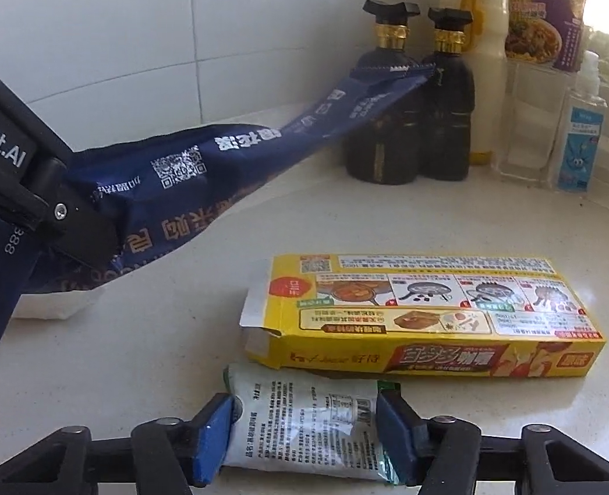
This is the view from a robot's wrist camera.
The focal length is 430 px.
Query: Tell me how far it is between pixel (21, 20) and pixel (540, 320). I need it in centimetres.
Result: Approximately 30.1 centimeters
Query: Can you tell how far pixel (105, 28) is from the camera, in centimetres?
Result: Approximately 22.0 centimeters
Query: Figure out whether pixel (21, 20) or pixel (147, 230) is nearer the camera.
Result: Pixel (147, 230)
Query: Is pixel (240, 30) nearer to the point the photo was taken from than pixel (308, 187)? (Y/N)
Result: Y
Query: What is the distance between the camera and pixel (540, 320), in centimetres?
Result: Approximately 16.1 centimeters
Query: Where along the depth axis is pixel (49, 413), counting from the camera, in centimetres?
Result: Approximately 14.8 centimeters
